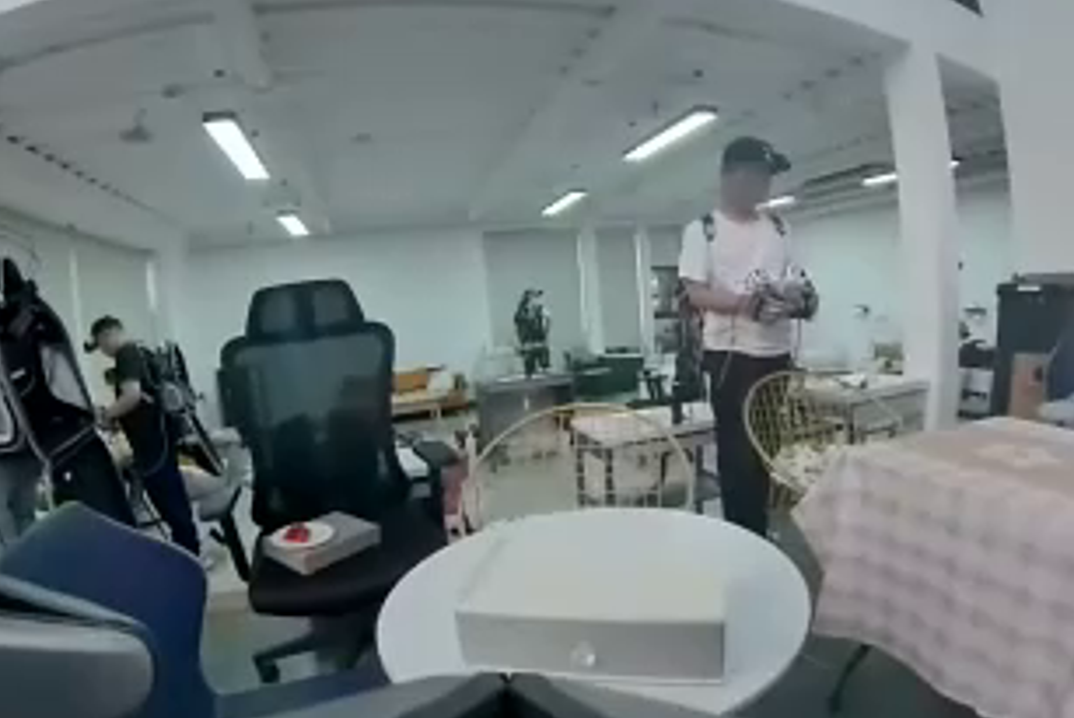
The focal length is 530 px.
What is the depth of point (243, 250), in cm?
500.3
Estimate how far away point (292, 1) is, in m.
1.955
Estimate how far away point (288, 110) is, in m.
3.135
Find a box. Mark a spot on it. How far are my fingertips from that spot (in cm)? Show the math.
Where the fingertips would meet: at (490, 672), depth ≈ 10.7 cm
Box: at (568, 607), depth ≈ 44.1 cm
Forward = object depth − fingertip depth = 44.1 − 10.7 = 33.4 cm
Right of the fingertips ≈ 4.6 cm
Down from the fingertips ≈ 10.6 cm
Total distance = √(forward² + right² + down²) = √(33.4² + 4.6² + 10.6²) = 35.3 cm
